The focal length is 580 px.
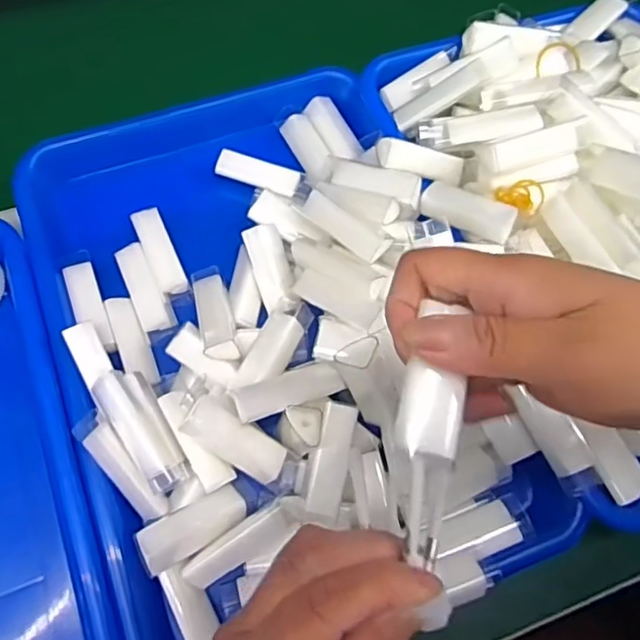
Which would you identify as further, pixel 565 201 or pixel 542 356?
pixel 565 201

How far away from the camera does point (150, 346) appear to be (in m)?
0.344

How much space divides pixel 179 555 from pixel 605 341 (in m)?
0.225

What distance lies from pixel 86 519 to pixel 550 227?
294 mm

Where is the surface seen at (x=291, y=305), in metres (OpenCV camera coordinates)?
(-0.019, -0.010, 0.343)

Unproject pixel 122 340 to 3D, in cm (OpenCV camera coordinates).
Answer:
(-11.8, 1.1, 33.5)

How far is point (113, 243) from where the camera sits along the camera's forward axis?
355mm

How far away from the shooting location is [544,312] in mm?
201

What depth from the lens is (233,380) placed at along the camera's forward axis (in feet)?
1.062

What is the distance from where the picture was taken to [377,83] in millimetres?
397

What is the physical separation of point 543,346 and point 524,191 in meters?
0.170

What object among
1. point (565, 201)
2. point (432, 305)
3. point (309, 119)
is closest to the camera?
point (432, 305)

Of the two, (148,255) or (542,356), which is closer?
(542,356)

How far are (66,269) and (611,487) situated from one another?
325mm

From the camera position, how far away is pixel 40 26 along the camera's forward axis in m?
0.641

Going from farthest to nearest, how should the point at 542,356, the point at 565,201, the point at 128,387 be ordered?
1. the point at 565,201
2. the point at 128,387
3. the point at 542,356

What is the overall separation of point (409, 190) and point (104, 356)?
0.201m

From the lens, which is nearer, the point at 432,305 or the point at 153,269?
the point at 432,305

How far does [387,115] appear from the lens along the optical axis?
1.280 ft

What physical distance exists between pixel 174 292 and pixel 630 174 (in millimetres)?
267

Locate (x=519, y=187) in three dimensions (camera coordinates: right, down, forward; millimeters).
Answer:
(111, -77, 337)

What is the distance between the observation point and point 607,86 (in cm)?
42.3

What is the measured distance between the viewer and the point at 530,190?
339 millimetres
